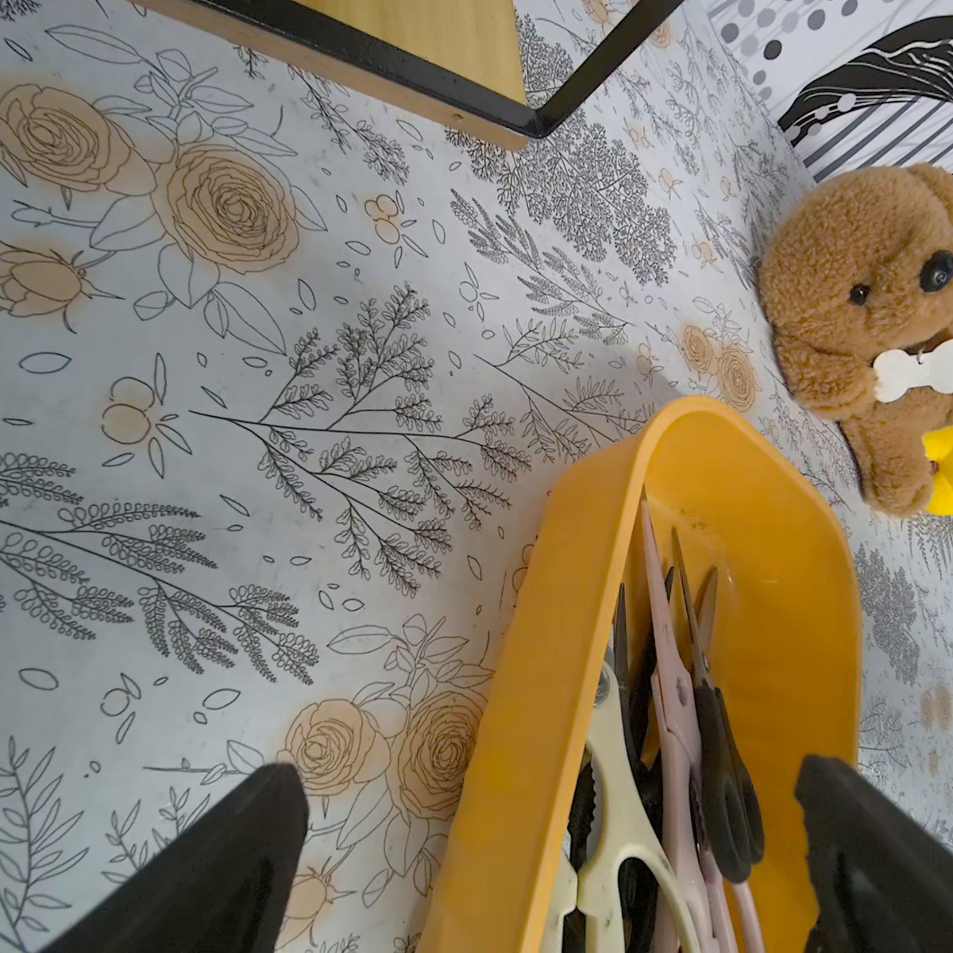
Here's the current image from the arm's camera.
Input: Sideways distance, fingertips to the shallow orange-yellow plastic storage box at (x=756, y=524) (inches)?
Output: 4.2 inches right
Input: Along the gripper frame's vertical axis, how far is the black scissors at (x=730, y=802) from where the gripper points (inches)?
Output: 4.4 inches down
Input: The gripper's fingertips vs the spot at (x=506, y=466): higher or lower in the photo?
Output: Lower
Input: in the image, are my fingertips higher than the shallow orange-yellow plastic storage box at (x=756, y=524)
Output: Nope
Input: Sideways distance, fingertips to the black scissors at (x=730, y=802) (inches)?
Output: 2.9 inches right
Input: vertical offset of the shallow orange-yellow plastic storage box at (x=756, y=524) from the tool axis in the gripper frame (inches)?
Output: 2.0 inches down
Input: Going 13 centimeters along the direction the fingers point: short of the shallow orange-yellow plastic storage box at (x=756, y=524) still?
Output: Yep
